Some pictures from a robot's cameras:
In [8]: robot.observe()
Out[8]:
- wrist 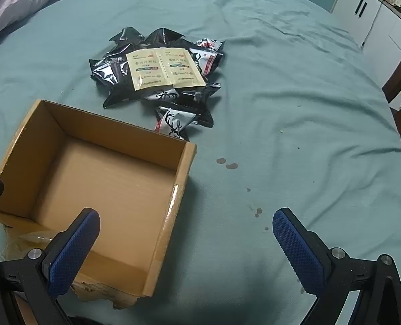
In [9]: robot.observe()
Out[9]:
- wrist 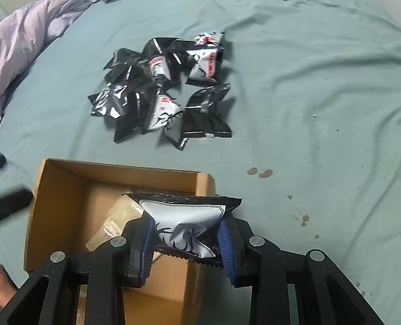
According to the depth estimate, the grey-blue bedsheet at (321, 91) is 22.1 cm from the camera.
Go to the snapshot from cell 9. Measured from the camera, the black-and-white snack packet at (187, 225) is 9.4 cm away.
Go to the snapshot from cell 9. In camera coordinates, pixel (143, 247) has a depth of 7.6 cm.
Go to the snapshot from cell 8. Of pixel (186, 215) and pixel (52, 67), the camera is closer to pixel (186, 215).
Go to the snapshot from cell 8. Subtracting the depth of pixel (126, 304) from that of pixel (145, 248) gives 8.4 cm.
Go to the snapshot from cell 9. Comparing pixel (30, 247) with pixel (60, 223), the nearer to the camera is pixel (30, 247).
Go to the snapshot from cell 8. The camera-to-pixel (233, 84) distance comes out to 30.1 cm.
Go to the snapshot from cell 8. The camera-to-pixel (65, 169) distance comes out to 21.5 cm.
